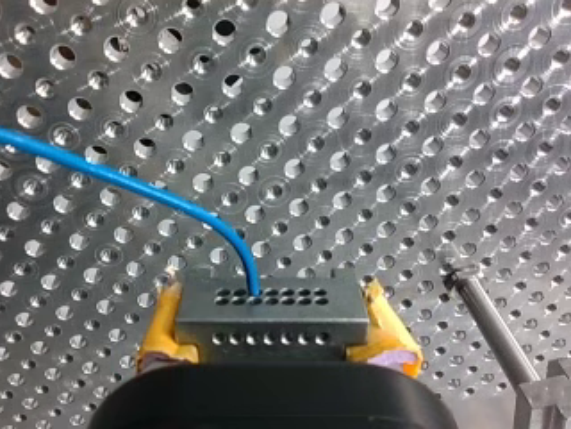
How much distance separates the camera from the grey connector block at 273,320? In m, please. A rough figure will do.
~0.11 m

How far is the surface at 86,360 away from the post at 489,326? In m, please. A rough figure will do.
~0.20 m

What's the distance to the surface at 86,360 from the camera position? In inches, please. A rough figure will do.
~11 in

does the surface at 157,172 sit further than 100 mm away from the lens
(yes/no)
Yes

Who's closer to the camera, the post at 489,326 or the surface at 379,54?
The surface at 379,54

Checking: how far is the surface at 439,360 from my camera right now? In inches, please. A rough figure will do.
~12 in

